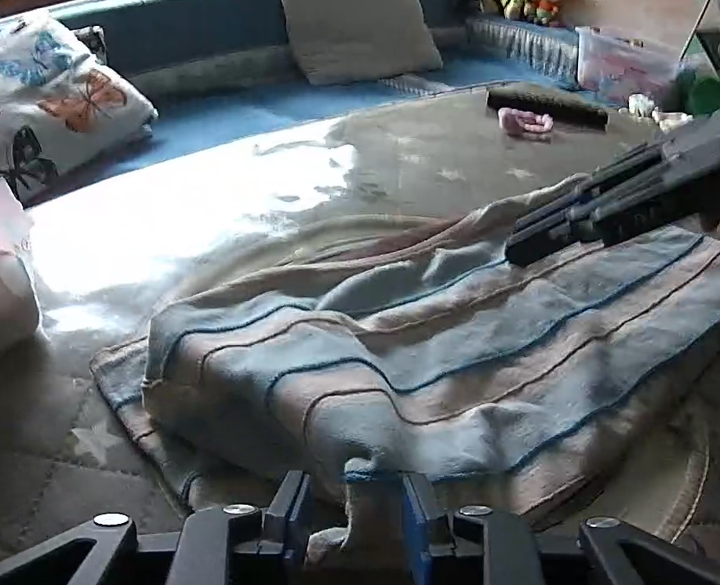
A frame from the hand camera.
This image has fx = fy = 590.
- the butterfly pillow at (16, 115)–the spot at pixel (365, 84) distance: 1.172 m.
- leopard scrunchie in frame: No.
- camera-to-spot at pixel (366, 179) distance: 0.505 m.
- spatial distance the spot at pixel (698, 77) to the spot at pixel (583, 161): 1.628 m.
